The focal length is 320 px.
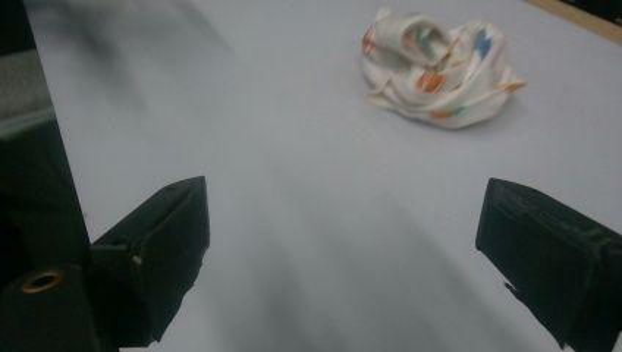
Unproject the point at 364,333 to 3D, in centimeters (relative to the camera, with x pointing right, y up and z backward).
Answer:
(2.7, -7.8, -15.6)

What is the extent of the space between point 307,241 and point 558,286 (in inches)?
5.20

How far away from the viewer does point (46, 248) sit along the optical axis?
21.8 cm

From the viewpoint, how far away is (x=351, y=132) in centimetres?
23.9

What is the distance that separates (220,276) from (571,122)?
28.7 centimetres

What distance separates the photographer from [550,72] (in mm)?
295

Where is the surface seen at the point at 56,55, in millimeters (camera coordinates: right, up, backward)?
(-235, 112, -293)

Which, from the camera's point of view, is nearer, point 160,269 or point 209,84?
point 160,269

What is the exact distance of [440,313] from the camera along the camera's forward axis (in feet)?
0.53

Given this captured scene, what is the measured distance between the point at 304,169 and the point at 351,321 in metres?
0.10

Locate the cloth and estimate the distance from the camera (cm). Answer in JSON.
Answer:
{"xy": [439, 66], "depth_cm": 23.6}

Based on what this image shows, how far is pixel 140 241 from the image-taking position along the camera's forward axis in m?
0.06

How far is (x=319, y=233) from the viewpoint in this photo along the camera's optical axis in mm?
188

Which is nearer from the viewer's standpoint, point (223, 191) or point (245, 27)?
point (223, 191)

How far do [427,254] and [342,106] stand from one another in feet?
0.43

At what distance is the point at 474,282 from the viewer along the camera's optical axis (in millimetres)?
172

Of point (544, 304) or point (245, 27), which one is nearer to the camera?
point (544, 304)

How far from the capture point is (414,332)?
0.16 meters
